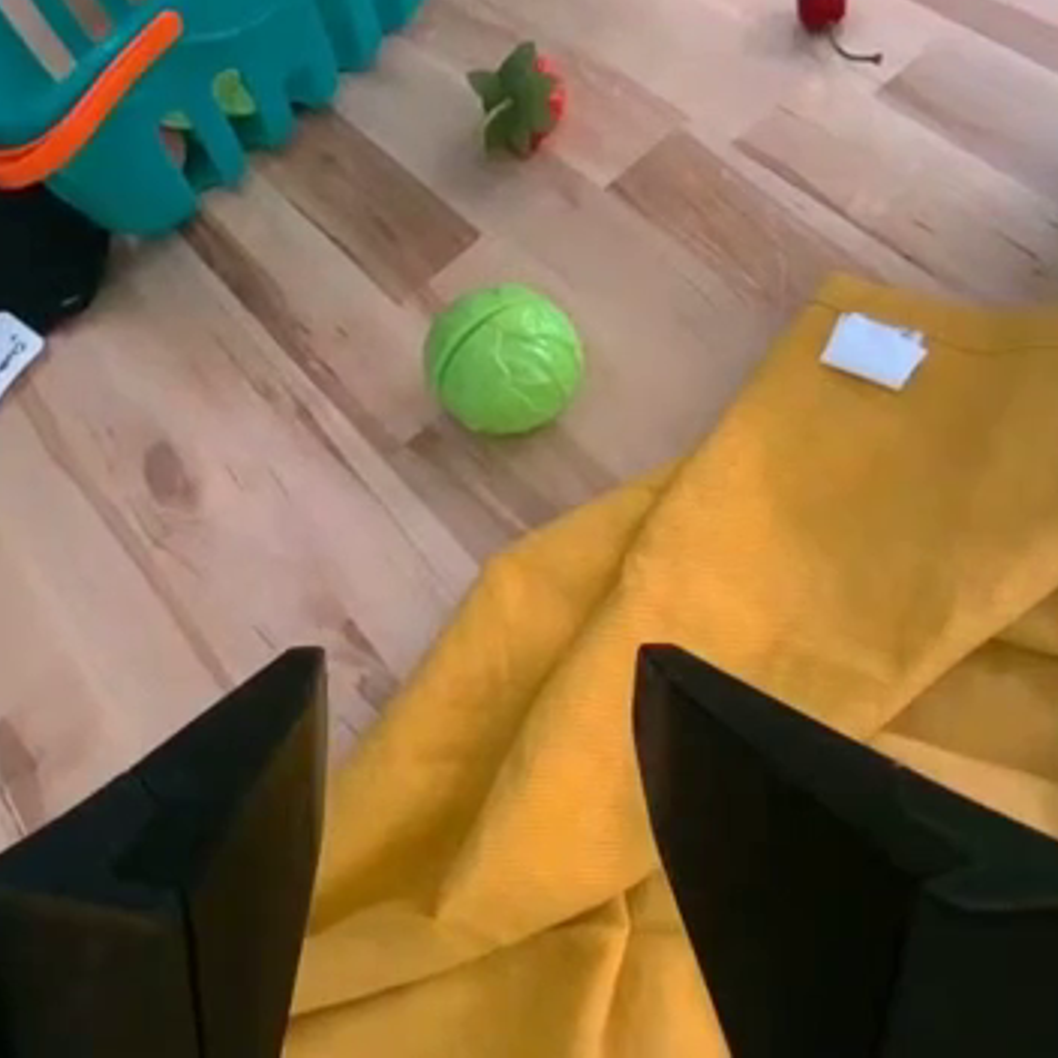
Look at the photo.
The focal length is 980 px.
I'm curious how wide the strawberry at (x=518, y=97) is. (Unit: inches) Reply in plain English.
In reality, the strawberry at (x=518, y=97) is 1.2 in wide.

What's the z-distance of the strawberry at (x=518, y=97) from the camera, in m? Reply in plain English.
The strawberry at (x=518, y=97) appears at a camera distance of 0.363 m.

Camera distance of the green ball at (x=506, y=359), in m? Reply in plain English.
The green ball at (x=506, y=359) sits 0.309 m from the camera.

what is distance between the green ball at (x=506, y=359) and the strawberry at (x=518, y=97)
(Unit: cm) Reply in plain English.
The distance from the green ball at (x=506, y=359) to the strawberry at (x=518, y=97) is 12.1 cm.

